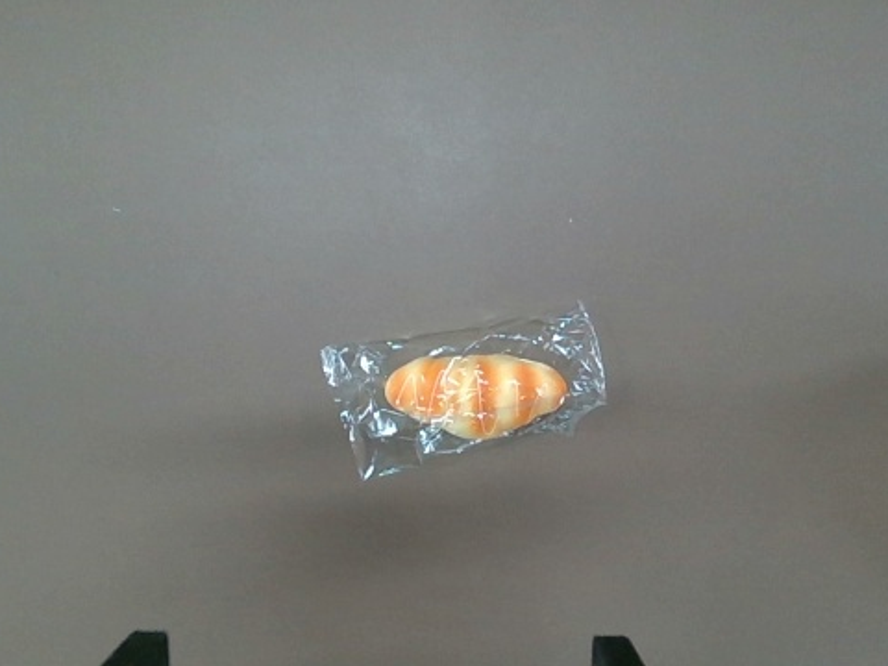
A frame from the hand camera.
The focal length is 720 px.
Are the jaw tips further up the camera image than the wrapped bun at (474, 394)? no
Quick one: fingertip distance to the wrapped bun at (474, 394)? ~13.7 inches
